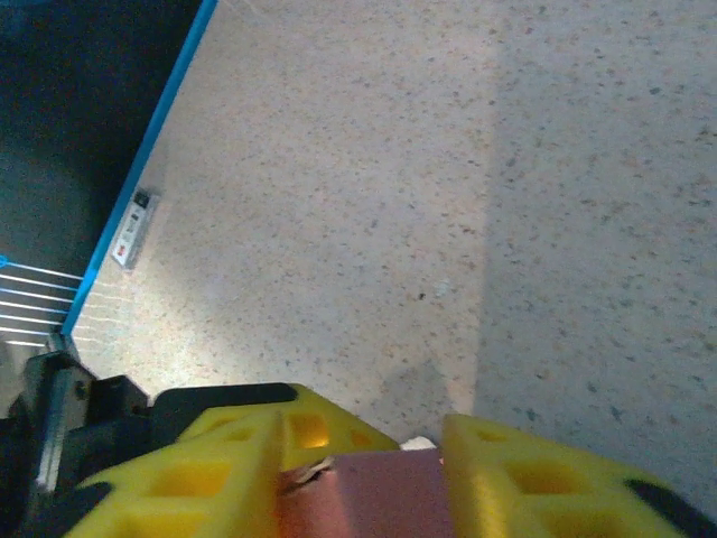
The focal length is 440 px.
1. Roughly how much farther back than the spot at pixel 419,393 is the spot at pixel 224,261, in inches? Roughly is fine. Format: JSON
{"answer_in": 6}
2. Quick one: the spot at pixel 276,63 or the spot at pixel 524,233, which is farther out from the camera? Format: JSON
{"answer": "spot at pixel 276,63"}
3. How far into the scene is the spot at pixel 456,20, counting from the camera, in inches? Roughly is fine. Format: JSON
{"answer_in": 10}
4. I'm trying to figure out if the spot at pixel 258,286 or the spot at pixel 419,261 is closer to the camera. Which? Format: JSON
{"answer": "spot at pixel 419,261"}
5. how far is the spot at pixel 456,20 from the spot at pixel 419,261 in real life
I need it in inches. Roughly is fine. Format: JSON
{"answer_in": 6}
